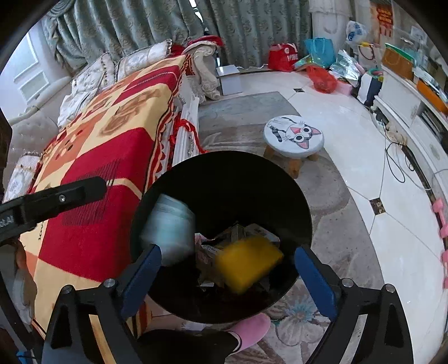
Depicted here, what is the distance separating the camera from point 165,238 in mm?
206

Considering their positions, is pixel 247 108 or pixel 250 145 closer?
pixel 250 145

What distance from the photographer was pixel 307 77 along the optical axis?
1301 millimetres

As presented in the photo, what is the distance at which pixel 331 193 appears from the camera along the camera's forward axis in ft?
2.174

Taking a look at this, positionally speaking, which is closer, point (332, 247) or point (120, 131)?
point (120, 131)

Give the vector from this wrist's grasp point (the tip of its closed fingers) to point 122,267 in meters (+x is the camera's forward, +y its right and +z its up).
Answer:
(0.035, -0.121, -0.044)

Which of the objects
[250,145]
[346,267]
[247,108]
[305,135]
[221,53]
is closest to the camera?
[346,267]

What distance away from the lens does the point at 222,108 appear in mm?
1131

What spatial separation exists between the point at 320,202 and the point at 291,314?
45.8 cm

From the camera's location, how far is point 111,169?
0.773 ft

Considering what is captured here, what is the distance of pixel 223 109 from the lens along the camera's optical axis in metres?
1.116

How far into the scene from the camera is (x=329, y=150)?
2.567ft

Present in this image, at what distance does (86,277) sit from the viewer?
0.478 ft

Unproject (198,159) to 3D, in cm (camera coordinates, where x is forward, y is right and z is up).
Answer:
(22.5, -3.6, 5.3)

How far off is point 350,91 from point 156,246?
181.2cm

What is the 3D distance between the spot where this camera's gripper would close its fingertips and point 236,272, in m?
0.122

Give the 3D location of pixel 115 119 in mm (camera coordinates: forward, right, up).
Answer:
(350, -284, 207)

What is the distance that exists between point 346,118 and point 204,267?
1304 millimetres

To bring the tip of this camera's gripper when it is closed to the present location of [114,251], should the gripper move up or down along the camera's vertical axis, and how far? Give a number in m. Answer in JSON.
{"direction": "down", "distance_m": 0.024}

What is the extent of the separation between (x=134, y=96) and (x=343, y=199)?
903mm

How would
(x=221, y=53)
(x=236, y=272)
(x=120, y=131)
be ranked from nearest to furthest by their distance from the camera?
1. (x=236, y=272)
2. (x=120, y=131)
3. (x=221, y=53)

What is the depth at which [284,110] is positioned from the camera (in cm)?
101.6

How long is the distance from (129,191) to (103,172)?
0.266 feet

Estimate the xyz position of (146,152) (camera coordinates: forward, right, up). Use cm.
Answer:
(28.6, -14.3, 8.6)

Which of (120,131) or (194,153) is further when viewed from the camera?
(194,153)

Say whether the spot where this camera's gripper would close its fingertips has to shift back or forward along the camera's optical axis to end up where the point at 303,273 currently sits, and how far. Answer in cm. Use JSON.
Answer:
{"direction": "back", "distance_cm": 3.5}

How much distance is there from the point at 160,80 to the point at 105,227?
50.9 centimetres
